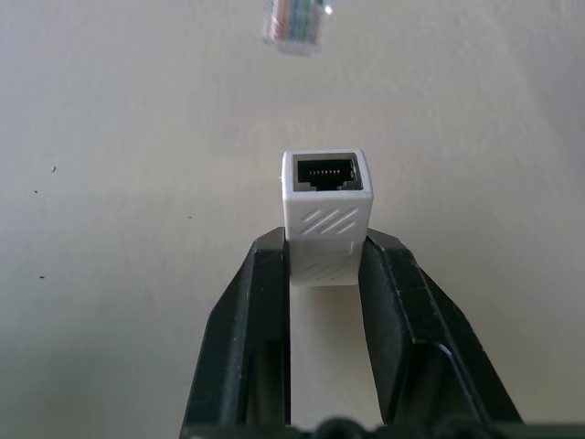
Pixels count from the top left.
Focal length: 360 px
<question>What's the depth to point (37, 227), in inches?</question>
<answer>Approximately 4.6 inches</answer>
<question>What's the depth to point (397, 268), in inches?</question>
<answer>Approximately 3.0 inches</answer>
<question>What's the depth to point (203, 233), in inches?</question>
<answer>Approximately 4.5 inches</answer>
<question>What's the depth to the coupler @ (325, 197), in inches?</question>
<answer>Approximately 3.2 inches</answer>
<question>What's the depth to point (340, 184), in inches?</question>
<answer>Approximately 3.4 inches</answer>
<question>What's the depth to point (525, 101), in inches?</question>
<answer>Approximately 5.5 inches</answer>
